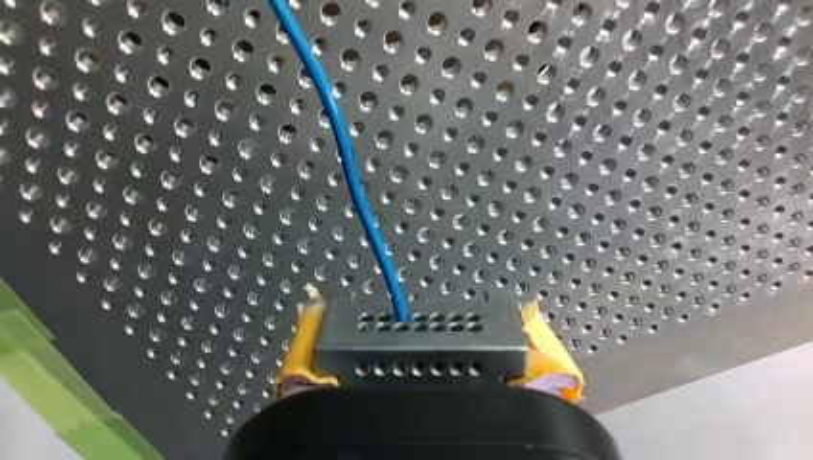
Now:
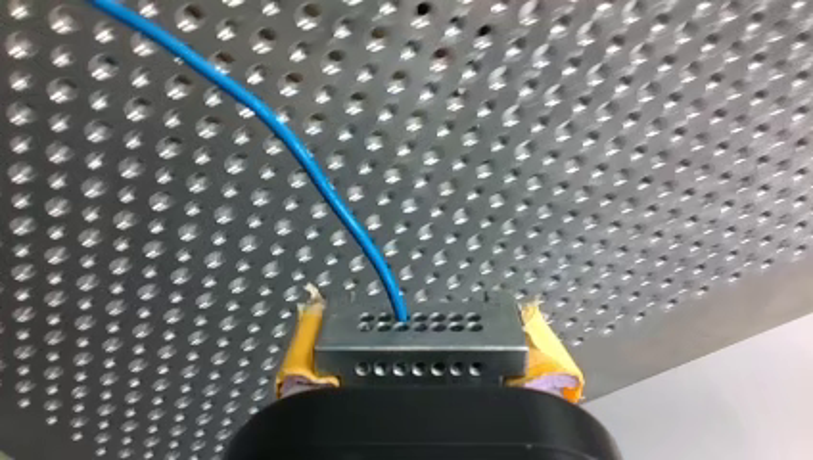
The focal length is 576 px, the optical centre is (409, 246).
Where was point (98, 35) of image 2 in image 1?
out of view
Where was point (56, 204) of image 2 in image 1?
[223, 109]
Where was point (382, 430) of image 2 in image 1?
on the gripper
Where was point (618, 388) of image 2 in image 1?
[705, 376]
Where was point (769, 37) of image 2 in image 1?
out of view
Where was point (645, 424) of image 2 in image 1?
[720, 420]
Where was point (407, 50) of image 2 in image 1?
out of view
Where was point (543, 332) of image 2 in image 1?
on the gripper
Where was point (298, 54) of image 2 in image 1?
out of view
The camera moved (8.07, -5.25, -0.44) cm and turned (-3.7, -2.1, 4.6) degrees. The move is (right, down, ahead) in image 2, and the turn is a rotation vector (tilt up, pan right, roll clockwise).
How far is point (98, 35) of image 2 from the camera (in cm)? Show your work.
Match in image 1: out of view, so can't triangulate
Depth by eye ≈ 22.0 cm
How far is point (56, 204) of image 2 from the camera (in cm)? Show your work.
Match in image 1: (223, 109)
Lens distortion: small
Without the rotation = (223, 109) rotated by (3.7, 2.1, -4.6) degrees = (231, 86)
Disparity in x = 231 − 56 = 175 px
Pixels from centre = 231 − 409 = -178 px
Depth = (focal length × move right − pixels from centre × move ahead) ÷ disparity = (576 × 8.07 − (-178) × (-0.44)) ÷ 175 = (4648.32 − 78.32) ÷ 175 = 4570 ÷ 175 = 26.1 cm
